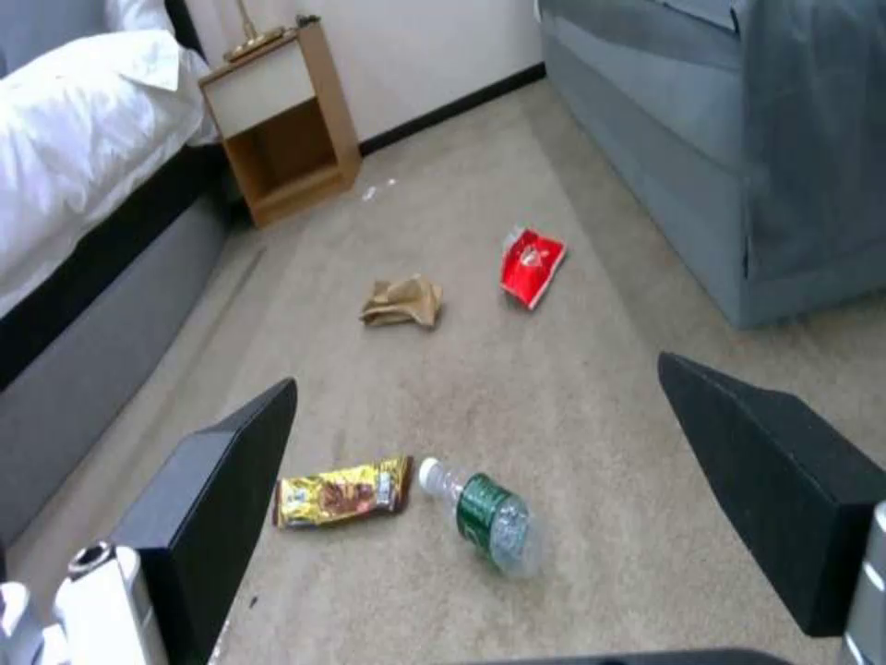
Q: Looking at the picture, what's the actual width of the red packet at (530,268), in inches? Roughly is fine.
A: 4 inches
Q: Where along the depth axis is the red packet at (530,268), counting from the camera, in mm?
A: 832 millimeters
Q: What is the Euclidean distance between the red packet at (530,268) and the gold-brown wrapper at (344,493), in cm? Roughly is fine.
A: 44 centimeters
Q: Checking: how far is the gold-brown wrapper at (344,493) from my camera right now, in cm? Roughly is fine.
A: 63 centimeters
